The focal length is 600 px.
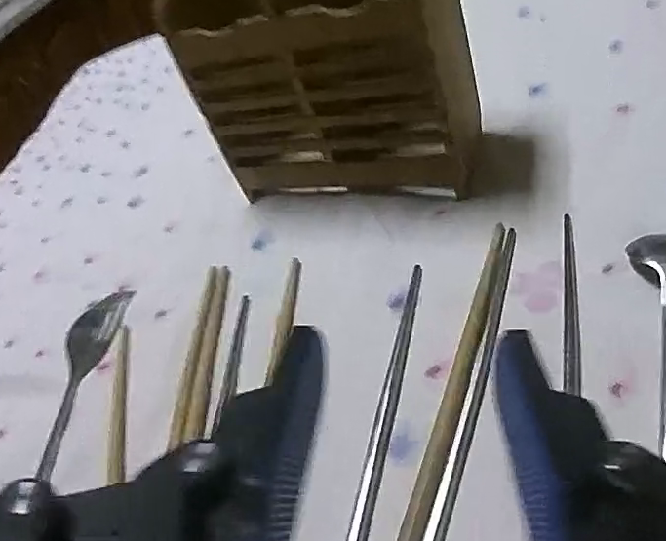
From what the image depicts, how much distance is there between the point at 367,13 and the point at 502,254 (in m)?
0.13

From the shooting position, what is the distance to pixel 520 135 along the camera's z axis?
33.1 centimetres

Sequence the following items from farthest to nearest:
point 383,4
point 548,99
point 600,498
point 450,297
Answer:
point 548,99 > point 450,297 > point 383,4 > point 600,498

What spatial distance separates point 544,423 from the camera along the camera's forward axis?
0.09 meters

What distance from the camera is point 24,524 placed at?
72mm

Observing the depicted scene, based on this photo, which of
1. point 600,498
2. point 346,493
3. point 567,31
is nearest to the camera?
point 600,498

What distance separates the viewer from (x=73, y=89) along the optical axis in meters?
0.67

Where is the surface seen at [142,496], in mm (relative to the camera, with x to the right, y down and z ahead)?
(-27, 32, 77)

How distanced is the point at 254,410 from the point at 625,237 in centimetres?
21.8

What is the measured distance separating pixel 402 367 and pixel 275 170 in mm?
153

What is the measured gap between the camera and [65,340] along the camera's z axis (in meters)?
0.34

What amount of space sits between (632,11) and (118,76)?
1.781ft

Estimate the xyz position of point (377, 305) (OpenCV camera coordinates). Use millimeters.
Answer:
(21, 16, 280)

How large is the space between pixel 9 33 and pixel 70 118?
0.83 metres

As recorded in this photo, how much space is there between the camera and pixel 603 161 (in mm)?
292

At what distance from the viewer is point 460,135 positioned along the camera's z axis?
30.3 centimetres

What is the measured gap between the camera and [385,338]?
0.27 m

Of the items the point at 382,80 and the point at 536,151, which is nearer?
the point at 382,80

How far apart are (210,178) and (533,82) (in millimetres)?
229

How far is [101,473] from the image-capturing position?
260 mm

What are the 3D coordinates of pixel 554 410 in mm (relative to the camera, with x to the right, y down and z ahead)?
(35, 24, 92)

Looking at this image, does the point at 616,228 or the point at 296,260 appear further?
the point at 296,260

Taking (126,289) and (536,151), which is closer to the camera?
(536,151)
